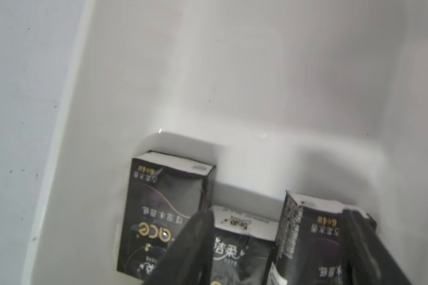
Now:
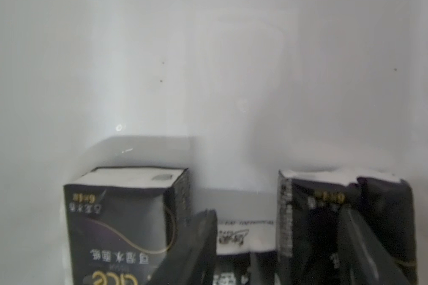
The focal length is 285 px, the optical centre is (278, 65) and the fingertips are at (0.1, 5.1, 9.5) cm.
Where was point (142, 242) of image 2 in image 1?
[180, 208]
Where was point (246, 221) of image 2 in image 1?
[250, 215]
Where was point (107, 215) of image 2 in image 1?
[160, 185]
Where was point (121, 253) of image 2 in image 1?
[164, 213]
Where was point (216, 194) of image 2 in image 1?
[231, 189]
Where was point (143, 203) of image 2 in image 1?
[187, 182]
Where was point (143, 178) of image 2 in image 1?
[186, 165]
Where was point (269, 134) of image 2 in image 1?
[277, 159]
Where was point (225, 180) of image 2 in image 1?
[239, 181]
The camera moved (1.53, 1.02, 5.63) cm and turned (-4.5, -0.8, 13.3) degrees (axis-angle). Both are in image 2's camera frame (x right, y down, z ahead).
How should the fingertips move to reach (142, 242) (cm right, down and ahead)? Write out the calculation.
Match in image 1: (180, 208)
Lens distortion: small
Corrected for the turn = (180, 208) rotated by (4.5, 0.8, -13.3) degrees = (219, 198)
Shift in x = 219 - 142 = 77 px
Pixels from centre = 219 - 278 = -59 px
Depth = (focal length * move right - pixels from centre * move ahead) / shift = (285 * 1.53 - (-59) * 5.63) / 77 = (436.05 - (-332.17)) / 77 = 768.22 / 77 = 10.0 cm
Right of the camera ~ -4.8 cm
Down from the camera ~ 5.8 cm
Offset = (right, down, depth) - fingertips = (-4.8, 5.8, 10.0) - (0.1, 5.1, 9.5) = (-4.9, 0.7, 0.5) cm
Would closing now pinch that exact spot? maybe
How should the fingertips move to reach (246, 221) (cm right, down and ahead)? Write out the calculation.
Match in image 1: (250, 215)
Lens distortion: small, but non-square pixels can throw off triangulation
Depth ~ 12.2 cm
Right of the camera ~ -1.4 cm
Down from the camera ~ 6.3 cm
Offset = (right, down, depth) - fingertips = (-1.4, 6.3, 12.2) - (0.1, 5.1, 9.5) = (-1.5, 1.2, 2.7) cm
Would closing now pinch that exact spot? no
